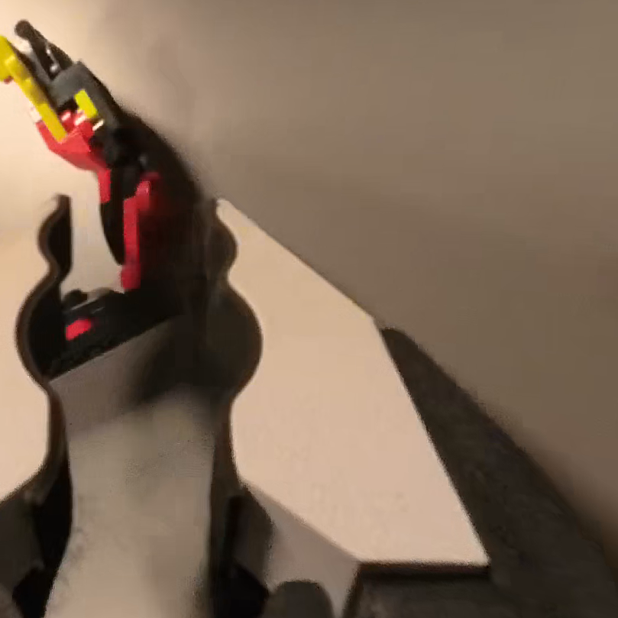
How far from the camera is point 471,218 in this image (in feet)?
0.480

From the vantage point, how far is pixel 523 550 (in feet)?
0.245

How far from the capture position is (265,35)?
164mm

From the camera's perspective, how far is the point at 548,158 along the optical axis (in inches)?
5.76

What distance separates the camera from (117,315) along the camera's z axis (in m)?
0.140

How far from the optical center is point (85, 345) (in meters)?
0.143
